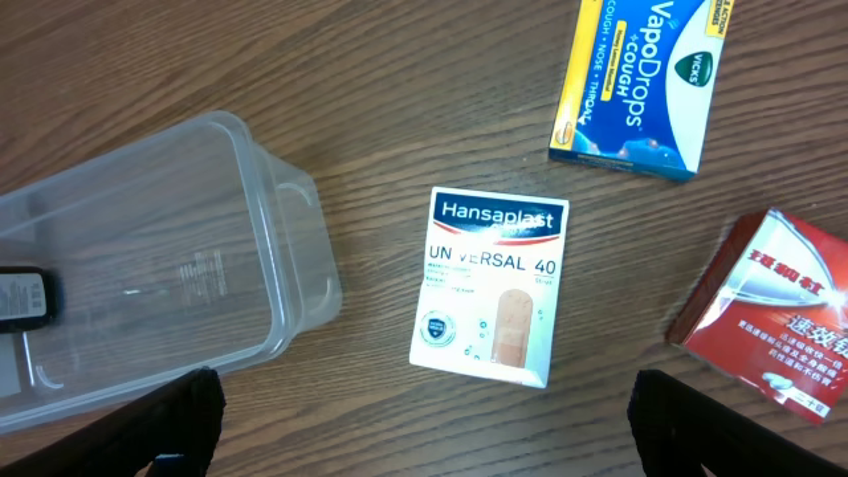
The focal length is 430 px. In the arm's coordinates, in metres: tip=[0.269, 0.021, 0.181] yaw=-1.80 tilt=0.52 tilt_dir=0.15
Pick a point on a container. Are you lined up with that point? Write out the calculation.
Container: at (172, 231)
Going straight down, the gripper lands at: (478, 312)
Offset right in the picture ≈ -0.246 m
Offset up in the picture ≈ 0.052 m
Picture right, in the arm's axes = (cos(yaw), sin(yaw)) = (cos(-1.80), sin(-1.80)) = (-0.227, -0.974)
Picture up, in the arm's axes = (-sin(yaw), cos(yaw)) = (0.974, -0.227)
Move = offset right · picture right + offset up · picture up = -0.246 · (-0.227, -0.974) + 0.052 · (0.974, -0.227) = (0.106, 0.228) m
Target = tip + move = (0.269, 0.021) + (0.106, 0.228) = (0.375, 0.249) m
Length of the move = √(0.106² + 0.228²) = 0.251 m
Lined up (within 0.02 m)? 0.251 ≥ 0.02, so no
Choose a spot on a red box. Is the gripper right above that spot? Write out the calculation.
Red box: at (761, 323)
Going straight down, the gripper lands at: (478, 312)
Offset right in the picture ≈ 0.144 m
Offset up in the picture ≈ -0.001 m
Picture right, in the arm's axes = (cos(yaw), sin(yaw)) = (cos(-1.80), sin(-1.80)) = (-0.227, -0.974)
Picture up, in the arm's axes = (-sin(yaw), cos(yaw)) = (0.974, -0.227)
Move = offset right · picture right + offset up · picture up = 0.144 · (-0.227, -0.974) + (-0.001) · (0.974, -0.227) = (-0.034, -0.140) m
Target = tip + move = (0.269, 0.021) + (-0.034, -0.140) = (0.235, -0.119) m
Length of the move = √((-0.034)² + (-0.140)²) = 0.144 m
Lined up (within 0.02 m)? 0.144 ≥ 0.02, so no
